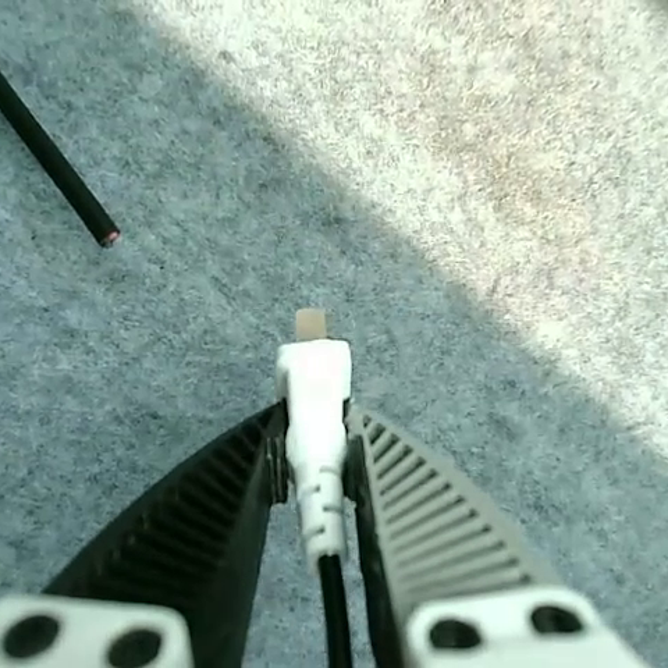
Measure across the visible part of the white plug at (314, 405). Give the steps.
Real size: about 5.2 cm
Opposite edges: (314, 312), (314, 571)
Size in pixels = 571 - 312 = 259 px
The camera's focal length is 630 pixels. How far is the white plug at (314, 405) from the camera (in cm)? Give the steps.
Depth = focal length * real size / size in pixels = 630 * 5.2 / 259 = 12.6 cm
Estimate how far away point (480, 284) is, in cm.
18.1
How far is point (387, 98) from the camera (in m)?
0.163
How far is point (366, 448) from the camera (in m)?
0.113
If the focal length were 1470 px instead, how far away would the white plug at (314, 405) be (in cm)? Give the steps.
Depth = focal length * real size / size in pixels = 1470 * 5.2 / 259 = 29.5 cm
